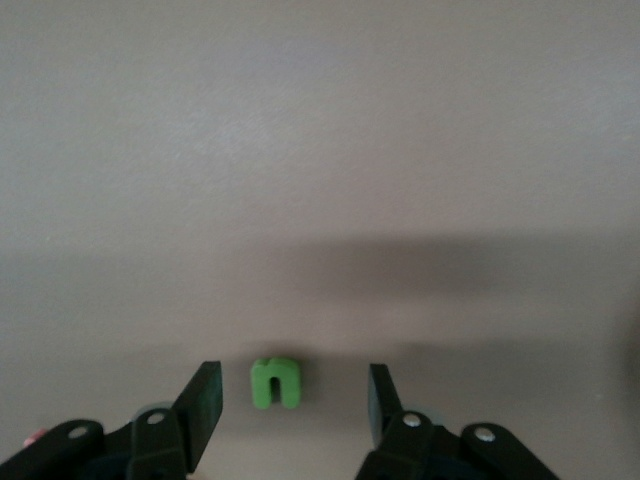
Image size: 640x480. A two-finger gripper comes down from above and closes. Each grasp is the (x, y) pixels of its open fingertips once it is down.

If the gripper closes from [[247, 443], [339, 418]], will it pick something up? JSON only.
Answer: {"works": false, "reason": "misses"}

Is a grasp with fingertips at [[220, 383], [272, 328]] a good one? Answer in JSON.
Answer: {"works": false, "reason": "slips"}

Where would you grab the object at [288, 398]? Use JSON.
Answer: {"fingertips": [[235, 382], [322, 377]]}

